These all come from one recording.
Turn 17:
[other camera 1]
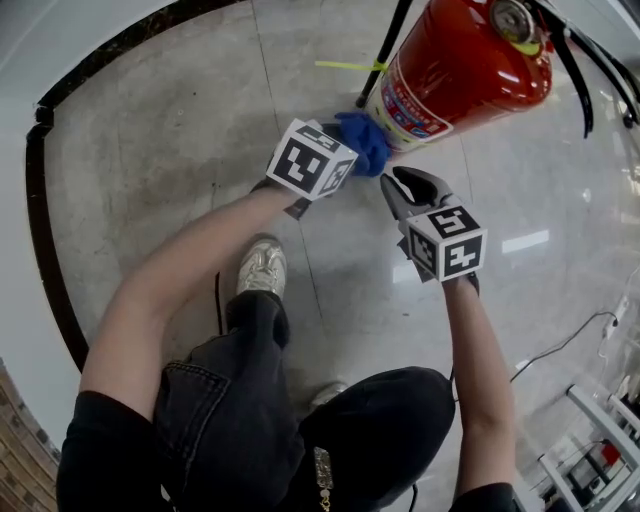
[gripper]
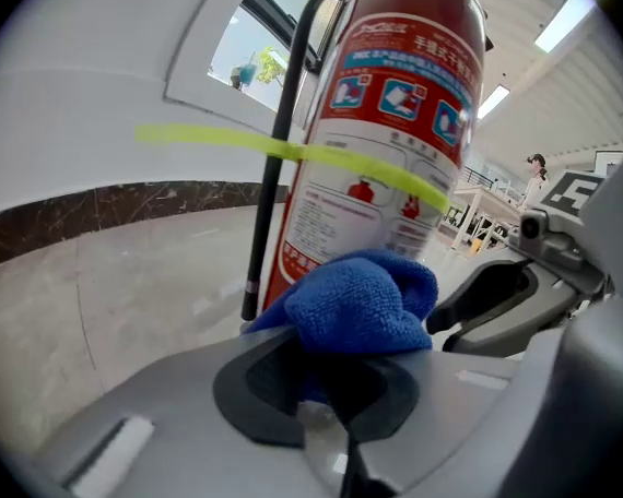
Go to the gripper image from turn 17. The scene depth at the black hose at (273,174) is 11.9 cm.
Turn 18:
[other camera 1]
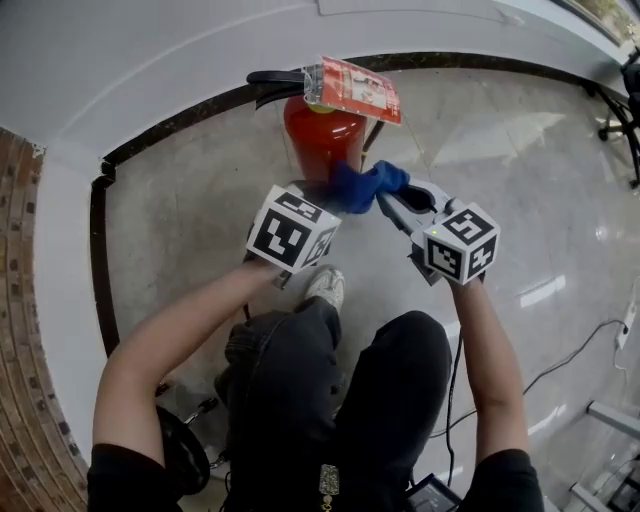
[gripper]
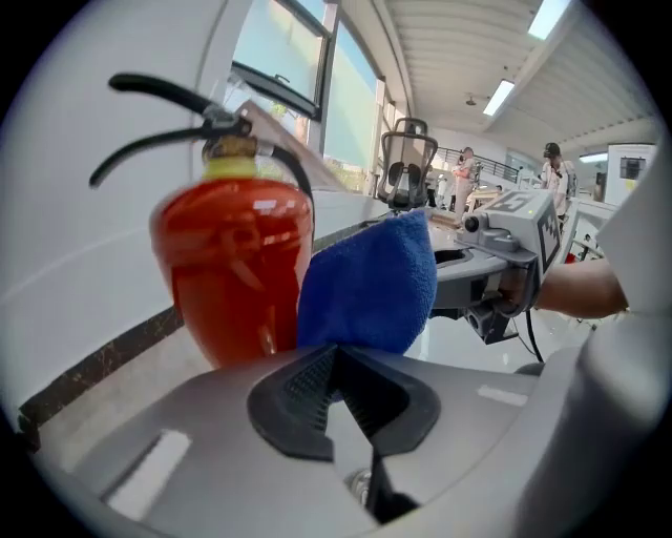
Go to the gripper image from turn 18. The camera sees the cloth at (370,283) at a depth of 10.1 cm.
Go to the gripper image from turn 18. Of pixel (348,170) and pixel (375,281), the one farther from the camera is pixel (348,170).
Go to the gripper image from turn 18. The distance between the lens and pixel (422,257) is 9.7 cm.
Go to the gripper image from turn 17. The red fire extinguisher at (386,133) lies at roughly 6.9 cm from the camera.
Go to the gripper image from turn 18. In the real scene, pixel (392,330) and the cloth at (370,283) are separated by 3.6 cm, point to point.
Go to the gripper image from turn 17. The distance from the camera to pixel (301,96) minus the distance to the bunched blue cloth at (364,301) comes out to 88.9 cm.
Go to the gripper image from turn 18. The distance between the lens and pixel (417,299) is 9.6 cm.
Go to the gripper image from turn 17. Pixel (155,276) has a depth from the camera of 19.8 cm.
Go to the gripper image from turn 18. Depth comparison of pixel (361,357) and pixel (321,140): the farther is pixel (321,140).
